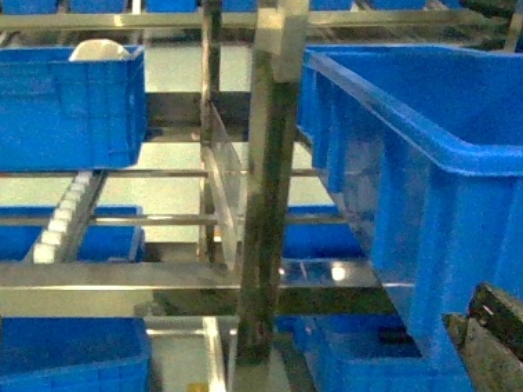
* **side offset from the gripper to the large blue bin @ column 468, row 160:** right 16.1 centimetres
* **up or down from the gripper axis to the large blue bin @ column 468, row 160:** down
